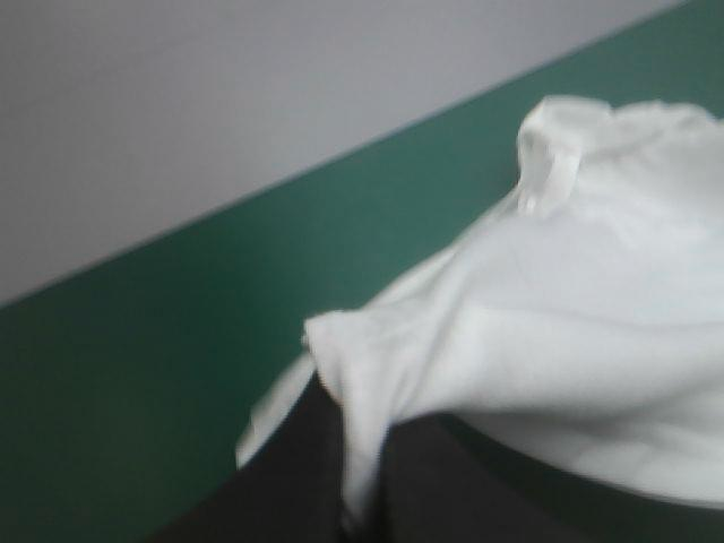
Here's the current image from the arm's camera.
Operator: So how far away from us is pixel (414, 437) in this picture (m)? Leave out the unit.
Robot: 0.082
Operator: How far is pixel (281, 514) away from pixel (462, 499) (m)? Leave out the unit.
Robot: 0.021
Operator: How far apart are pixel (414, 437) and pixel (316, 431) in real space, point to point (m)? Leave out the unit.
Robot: 0.015
